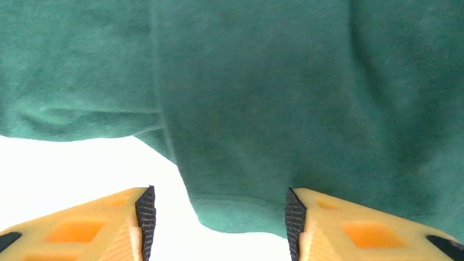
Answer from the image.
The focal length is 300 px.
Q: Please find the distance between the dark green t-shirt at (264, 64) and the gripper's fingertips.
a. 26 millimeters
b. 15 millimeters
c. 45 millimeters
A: c
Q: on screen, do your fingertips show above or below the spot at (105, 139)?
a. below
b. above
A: a
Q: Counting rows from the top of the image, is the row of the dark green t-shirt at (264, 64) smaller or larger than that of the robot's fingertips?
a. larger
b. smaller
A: b
